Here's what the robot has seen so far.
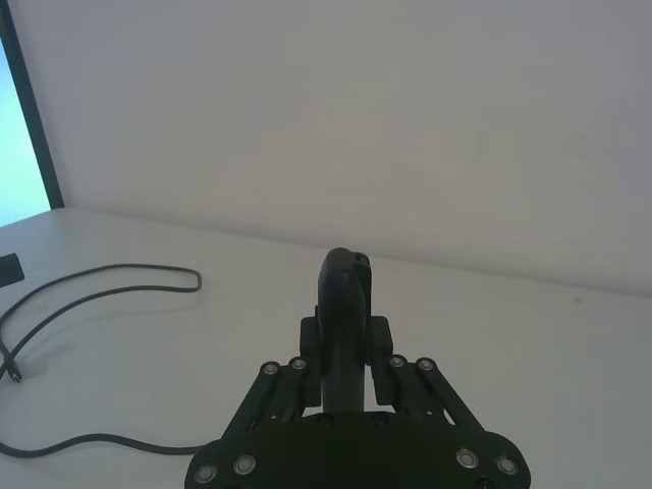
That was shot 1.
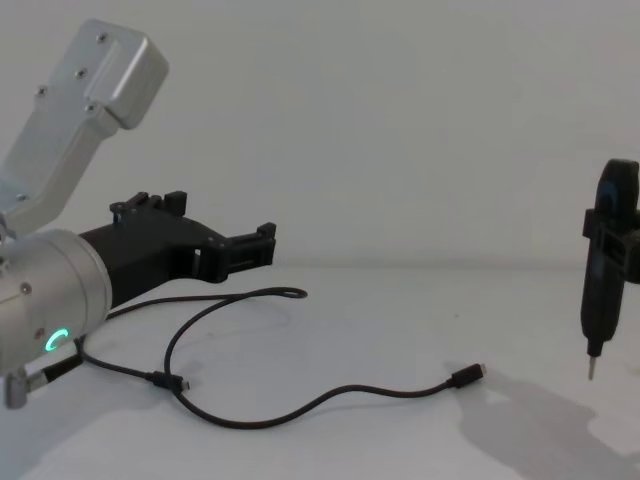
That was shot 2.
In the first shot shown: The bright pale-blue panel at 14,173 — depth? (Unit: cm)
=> About 77.8 cm
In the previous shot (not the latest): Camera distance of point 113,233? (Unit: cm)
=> About 63.4 cm
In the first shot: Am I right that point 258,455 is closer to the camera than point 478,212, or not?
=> Yes
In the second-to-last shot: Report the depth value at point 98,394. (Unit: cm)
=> About 34.9 cm
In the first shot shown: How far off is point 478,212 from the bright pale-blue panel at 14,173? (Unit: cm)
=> About 85.9 cm
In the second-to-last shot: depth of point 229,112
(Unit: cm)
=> About 59.1 cm
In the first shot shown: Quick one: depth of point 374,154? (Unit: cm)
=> About 55.7 cm
